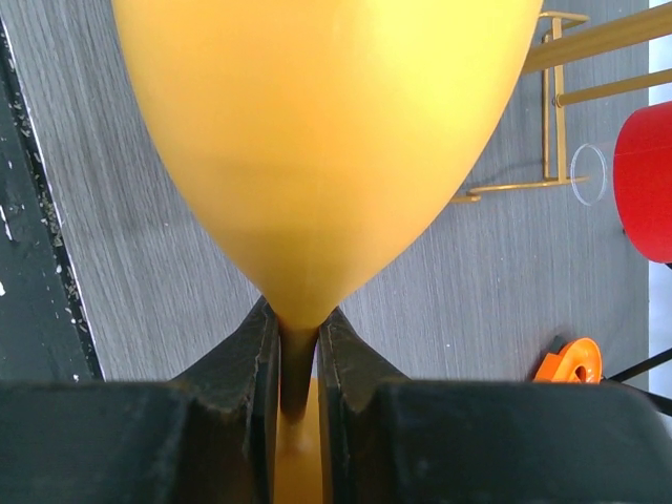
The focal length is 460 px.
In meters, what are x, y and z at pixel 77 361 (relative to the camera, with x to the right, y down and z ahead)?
(-0.152, 0.064, 0.255)

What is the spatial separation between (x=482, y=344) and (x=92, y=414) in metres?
0.478

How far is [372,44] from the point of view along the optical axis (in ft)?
0.199

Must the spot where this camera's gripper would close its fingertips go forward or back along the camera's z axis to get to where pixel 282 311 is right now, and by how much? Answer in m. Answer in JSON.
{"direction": "back", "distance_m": 0.045}

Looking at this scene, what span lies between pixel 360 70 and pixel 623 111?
2.136ft

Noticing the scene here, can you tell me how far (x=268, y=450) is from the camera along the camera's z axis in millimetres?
86

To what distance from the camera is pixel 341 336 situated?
0.104 meters

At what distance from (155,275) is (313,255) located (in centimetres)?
22.0

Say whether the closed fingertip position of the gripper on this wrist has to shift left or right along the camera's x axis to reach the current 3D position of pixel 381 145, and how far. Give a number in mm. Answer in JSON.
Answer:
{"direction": "right", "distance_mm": 19}

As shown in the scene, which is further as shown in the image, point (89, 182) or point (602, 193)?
point (602, 193)

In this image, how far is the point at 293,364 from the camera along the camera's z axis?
111 mm

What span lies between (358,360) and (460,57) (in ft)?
0.185

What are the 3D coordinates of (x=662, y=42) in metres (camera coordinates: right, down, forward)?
(0.423, -0.273, 0.613)

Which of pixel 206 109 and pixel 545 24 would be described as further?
pixel 545 24

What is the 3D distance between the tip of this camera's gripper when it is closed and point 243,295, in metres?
0.173

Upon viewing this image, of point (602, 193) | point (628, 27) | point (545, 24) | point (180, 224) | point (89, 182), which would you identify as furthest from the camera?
point (602, 193)

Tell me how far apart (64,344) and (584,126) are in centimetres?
56.5

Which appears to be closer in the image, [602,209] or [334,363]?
[334,363]

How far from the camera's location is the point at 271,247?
8.6 cm

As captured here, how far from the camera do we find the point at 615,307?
0.629 m

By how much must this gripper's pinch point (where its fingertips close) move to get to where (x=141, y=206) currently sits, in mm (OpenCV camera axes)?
(-106, -45, 119)

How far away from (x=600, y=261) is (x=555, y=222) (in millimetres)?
118

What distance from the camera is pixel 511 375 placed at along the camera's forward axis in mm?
508

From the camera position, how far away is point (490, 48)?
2.72 inches

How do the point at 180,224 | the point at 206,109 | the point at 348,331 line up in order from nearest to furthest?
the point at 206,109 → the point at 348,331 → the point at 180,224

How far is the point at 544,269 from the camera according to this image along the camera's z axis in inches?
20.55

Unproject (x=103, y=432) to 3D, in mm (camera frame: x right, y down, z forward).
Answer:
(-16, 13, 31)
